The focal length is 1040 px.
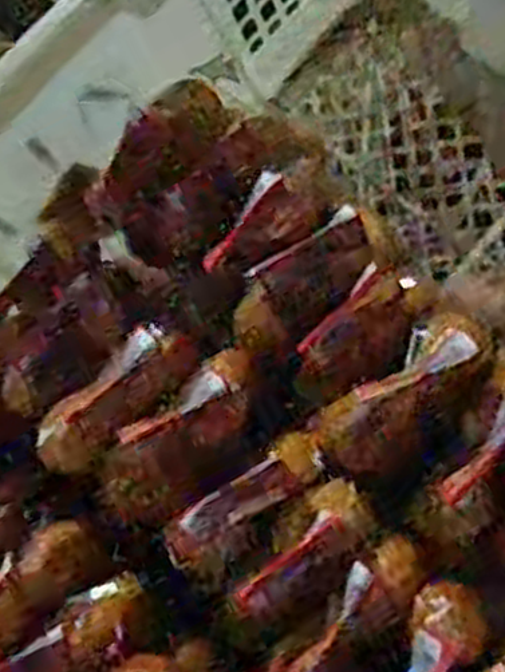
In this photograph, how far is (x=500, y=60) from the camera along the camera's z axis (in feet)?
1.81

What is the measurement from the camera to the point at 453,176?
0.55 meters

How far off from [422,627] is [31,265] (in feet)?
0.76

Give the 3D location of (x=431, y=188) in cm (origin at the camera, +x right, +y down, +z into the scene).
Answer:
(9.6, -8.0, 55.3)

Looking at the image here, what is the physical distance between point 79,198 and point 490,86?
0.24m

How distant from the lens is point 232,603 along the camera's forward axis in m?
0.43

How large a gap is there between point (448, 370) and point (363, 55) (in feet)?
0.78

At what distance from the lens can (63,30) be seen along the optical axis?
0.44 meters

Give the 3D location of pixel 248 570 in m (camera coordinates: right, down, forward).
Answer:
(-0.002, 0.094, 0.433)

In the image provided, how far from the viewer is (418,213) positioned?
0.55 m

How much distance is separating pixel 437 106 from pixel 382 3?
7.0 cm

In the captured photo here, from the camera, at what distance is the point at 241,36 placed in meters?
0.53

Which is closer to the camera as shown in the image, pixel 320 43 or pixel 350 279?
pixel 350 279

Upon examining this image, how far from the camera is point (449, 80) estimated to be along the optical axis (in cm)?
56.7

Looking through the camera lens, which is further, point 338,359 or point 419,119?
point 419,119

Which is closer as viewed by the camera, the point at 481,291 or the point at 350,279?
the point at 350,279

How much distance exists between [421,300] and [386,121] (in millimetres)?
158

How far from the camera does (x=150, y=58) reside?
47.2cm

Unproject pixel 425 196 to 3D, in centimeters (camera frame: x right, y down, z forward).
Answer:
(9.2, -7.5, 55.3)

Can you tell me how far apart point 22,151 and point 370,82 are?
21.1 cm

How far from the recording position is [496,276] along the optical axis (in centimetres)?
53.1
